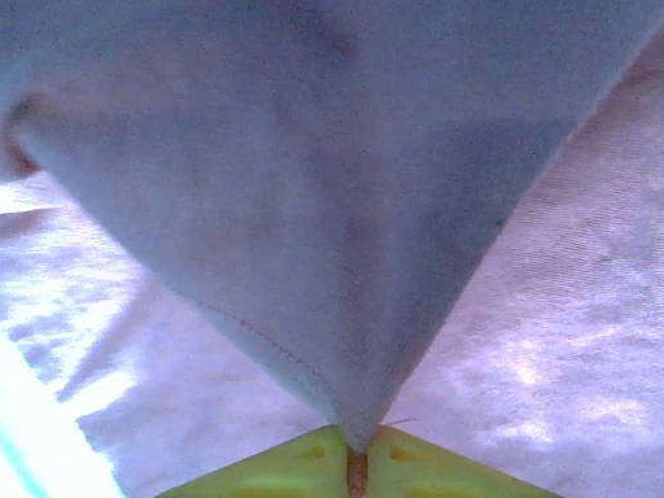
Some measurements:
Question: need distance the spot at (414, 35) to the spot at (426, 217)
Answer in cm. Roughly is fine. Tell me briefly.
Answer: The estimated distance from the spot at (426, 217) to the spot at (414, 35) is 4 cm.

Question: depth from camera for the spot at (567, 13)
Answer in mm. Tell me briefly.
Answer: The spot at (567, 13) sits 102 mm from the camera.

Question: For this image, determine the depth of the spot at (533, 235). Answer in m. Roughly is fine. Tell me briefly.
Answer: The spot at (533, 235) lies at roughly 0.13 m from the camera.

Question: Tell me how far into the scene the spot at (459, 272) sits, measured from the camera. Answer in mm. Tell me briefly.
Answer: Along the camera's viewing axis, the spot at (459, 272) is 135 mm out.

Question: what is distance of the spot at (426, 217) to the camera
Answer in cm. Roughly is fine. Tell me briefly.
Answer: Measured from the camera, the spot at (426, 217) is 13 cm away.

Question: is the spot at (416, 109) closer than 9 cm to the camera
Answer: Nope.

